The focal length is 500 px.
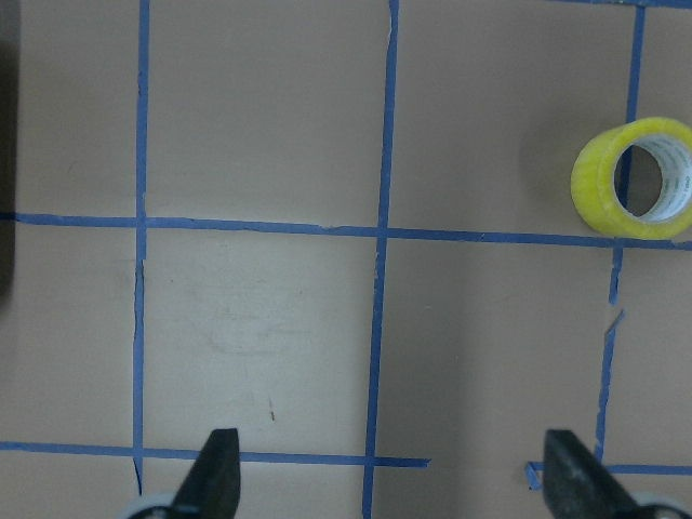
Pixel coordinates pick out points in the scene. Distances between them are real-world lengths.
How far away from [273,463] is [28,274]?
316 millimetres

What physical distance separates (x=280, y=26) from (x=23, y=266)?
35.2 centimetres

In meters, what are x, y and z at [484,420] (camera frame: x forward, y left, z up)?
(0.528, -0.143, -0.167)

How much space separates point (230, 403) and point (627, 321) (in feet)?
1.38

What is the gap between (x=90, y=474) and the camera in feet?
1.73

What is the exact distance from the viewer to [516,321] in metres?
0.52

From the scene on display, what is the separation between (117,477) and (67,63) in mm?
424

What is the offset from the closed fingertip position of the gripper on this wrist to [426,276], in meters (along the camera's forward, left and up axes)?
(0.353, -0.067, 0.042)

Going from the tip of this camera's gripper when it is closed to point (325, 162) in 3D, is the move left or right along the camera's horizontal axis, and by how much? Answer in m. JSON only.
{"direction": "left", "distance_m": 0.035}

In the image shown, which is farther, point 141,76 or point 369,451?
point 369,451

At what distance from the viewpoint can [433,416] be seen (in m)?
0.53

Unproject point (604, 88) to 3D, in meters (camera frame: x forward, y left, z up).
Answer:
(0.500, -0.256, 0.174)

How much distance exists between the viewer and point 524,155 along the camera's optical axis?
50.5 centimetres

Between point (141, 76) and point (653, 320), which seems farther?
point (653, 320)

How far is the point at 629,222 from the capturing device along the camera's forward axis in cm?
46.3

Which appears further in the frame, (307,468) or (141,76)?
(307,468)

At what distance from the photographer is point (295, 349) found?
20.38 inches

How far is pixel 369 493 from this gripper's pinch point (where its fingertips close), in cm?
41.8

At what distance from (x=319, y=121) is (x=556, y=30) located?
0.25 metres

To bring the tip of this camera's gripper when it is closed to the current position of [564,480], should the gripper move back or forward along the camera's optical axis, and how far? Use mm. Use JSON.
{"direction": "back", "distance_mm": 30}

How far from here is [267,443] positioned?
1.726ft

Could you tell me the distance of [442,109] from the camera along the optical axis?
499 mm

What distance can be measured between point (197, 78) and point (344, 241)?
216mm

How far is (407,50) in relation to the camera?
1.616 ft

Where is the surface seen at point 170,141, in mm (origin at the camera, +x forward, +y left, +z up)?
(497, 177, 119)
